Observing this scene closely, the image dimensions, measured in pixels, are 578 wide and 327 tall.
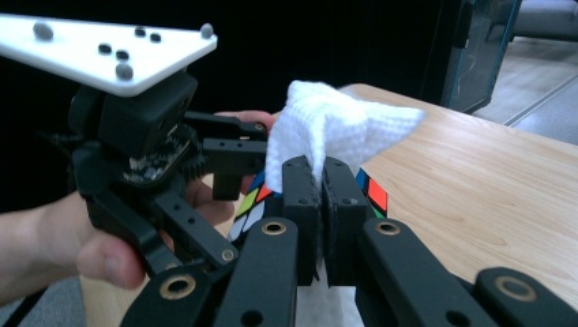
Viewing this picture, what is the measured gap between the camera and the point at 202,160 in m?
0.166

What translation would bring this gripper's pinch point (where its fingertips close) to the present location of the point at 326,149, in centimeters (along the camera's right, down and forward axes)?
(0.6, -1.2, 0.2)

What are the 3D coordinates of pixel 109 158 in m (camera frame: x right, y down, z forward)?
(-0.086, -0.002, 0.143)

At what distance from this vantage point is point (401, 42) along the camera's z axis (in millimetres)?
1343

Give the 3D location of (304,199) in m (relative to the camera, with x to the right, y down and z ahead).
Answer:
(0.004, 0.010, 0.080)

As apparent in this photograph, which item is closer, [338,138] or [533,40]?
[338,138]

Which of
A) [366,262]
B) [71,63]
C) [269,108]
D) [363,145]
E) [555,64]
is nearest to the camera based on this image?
[366,262]

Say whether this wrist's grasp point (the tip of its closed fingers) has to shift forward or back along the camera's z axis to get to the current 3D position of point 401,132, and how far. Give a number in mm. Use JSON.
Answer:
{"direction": "forward", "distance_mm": 35}

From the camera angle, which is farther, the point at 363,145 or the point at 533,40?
the point at 533,40

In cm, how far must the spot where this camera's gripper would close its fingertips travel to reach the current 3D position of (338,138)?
2.2

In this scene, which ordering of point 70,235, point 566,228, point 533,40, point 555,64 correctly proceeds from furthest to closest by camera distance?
point 533,40, point 555,64, point 566,228, point 70,235

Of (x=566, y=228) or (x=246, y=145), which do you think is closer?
(x=246, y=145)

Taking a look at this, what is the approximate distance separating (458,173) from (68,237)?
406 millimetres

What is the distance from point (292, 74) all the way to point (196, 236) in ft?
4.198

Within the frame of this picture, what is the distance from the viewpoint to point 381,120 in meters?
0.145

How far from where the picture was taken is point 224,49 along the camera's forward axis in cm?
110.4

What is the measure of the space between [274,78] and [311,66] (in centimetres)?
21.3

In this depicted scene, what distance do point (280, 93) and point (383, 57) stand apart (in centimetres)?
54.7

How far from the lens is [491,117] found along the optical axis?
1.794 meters

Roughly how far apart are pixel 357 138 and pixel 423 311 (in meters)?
0.088

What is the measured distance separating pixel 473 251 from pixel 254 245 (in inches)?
11.63

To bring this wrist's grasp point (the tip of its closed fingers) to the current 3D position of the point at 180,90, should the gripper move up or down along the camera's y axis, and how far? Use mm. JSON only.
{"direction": "up", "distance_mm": 40}

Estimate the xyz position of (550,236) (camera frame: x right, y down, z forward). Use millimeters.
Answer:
(258, 72, 289)

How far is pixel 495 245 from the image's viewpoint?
286mm

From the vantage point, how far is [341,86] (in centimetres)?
153.3

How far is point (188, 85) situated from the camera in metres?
0.140

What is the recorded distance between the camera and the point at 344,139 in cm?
12.2
